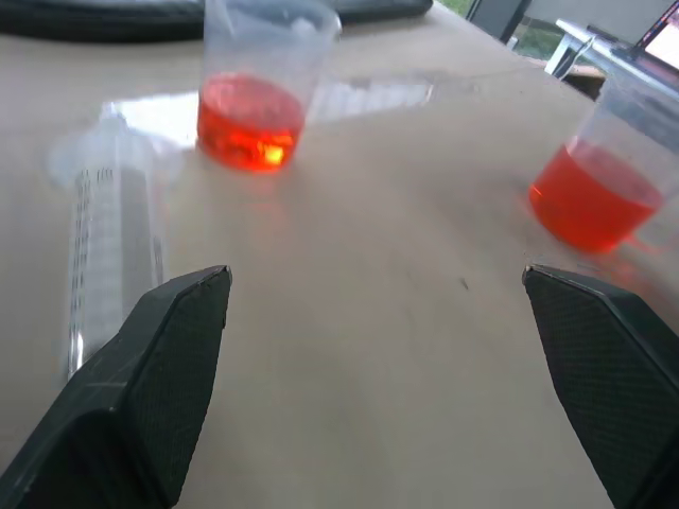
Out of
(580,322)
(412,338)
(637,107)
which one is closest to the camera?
(580,322)

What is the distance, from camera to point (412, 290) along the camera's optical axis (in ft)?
0.761

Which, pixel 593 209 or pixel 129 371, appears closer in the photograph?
pixel 129 371

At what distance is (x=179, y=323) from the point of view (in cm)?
7.1

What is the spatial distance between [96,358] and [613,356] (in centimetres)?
8.3

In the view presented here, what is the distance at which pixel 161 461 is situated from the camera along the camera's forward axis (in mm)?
63

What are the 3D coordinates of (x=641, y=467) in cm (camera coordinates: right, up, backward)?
(4.7, -3.3, -6.3)

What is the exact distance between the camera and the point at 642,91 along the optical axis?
10.47 inches

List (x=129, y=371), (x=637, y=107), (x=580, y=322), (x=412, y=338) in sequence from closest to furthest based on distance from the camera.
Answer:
(x=129, y=371) → (x=580, y=322) → (x=412, y=338) → (x=637, y=107)

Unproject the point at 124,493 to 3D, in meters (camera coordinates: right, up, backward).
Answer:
(-0.031, -0.034, -0.059)

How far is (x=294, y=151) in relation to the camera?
0.913 feet

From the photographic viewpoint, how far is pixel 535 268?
0.099 metres

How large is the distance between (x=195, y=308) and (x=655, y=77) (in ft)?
1.116

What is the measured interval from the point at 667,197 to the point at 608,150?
0.196ft

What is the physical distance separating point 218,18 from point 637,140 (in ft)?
0.913

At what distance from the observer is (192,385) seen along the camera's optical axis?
0.075 meters

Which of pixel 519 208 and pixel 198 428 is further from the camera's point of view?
pixel 519 208

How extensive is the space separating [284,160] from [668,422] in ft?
0.805

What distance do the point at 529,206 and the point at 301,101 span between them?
0.215 metres

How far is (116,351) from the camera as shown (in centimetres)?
6.3

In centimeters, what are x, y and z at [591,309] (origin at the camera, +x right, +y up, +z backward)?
(4.6, -1.0, -7.6)

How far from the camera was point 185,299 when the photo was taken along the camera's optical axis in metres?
0.074
